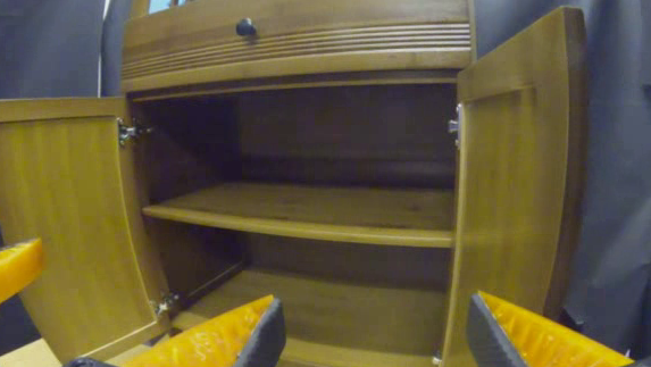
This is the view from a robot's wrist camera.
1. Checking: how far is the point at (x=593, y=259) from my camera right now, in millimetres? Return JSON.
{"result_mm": 811}
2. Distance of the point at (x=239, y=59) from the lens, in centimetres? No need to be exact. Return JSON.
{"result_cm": 46}
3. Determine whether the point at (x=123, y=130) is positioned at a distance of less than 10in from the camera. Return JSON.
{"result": false}
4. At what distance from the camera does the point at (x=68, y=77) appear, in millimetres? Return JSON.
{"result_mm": 1103}
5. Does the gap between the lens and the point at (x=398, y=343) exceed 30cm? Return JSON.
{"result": true}
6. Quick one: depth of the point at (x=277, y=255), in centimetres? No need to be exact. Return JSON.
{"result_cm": 94}
